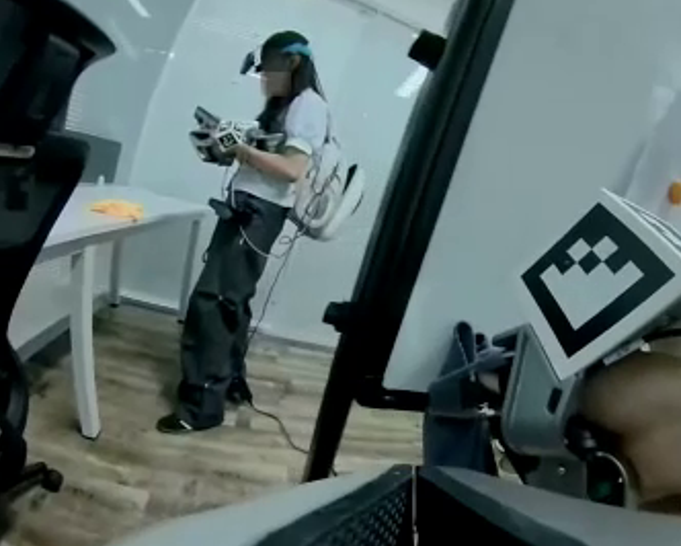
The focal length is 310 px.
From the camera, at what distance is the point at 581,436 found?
0.097 m

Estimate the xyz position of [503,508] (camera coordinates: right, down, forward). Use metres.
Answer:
(0.040, 0.060, 0.058)

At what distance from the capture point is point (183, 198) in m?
1.991

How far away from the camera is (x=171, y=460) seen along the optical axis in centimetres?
98.0

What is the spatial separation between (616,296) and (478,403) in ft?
0.346

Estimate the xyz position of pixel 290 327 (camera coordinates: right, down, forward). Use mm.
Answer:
(-349, 365, 2124)

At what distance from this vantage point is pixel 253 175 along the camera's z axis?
1.161m

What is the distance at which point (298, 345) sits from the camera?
2117mm

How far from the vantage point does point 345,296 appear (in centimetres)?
212.5

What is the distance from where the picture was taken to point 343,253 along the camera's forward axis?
6.808 ft

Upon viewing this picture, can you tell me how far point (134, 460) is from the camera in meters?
0.931

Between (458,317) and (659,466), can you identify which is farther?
(458,317)

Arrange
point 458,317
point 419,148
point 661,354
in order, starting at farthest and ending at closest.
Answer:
point 458,317, point 419,148, point 661,354

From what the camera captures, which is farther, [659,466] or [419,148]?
[419,148]

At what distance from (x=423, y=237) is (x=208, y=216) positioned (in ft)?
6.366

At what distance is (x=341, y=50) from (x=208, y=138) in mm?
1358

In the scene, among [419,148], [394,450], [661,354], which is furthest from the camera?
[394,450]

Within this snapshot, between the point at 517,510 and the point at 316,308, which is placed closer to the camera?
the point at 517,510

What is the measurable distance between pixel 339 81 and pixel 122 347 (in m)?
2.048

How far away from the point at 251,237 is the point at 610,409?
117.9 centimetres

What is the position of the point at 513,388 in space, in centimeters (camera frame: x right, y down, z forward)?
(8.2, 5.5, 12.6)

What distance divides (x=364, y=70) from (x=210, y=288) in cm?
172.4

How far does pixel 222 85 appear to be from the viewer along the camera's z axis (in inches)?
74.30
